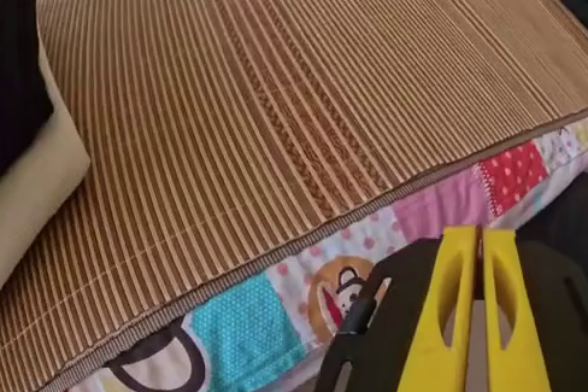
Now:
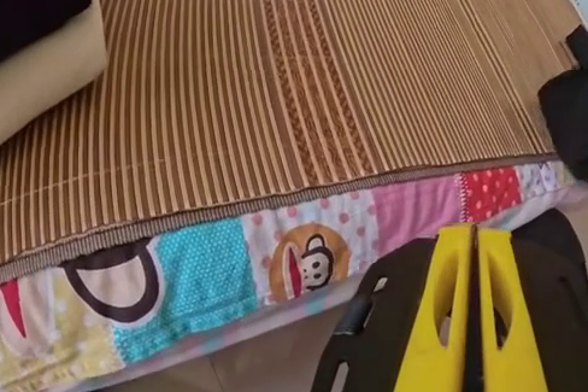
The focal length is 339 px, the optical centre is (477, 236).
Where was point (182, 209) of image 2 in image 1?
[205, 280]
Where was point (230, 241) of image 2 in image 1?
[262, 298]
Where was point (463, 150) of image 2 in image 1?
[476, 138]
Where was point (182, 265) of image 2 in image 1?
[221, 334]
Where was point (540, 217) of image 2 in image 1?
[570, 186]
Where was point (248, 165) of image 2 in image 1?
[260, 216]
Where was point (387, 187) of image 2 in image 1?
[406, 199]
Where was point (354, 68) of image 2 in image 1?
[343, 83]
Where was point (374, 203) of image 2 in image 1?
[396, 219]
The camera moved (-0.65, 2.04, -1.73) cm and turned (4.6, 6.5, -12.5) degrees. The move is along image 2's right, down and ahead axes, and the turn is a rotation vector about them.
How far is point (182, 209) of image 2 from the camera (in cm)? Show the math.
In image 1: (205, 280)
Lens distortion: too large to triangulate
Depth by eye ≈ 18.6 cm
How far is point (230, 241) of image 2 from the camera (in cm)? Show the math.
In image 1: (262, 298)
Lens distortion: too large to triangulate
Depth by eye ≈ 21.3 cm
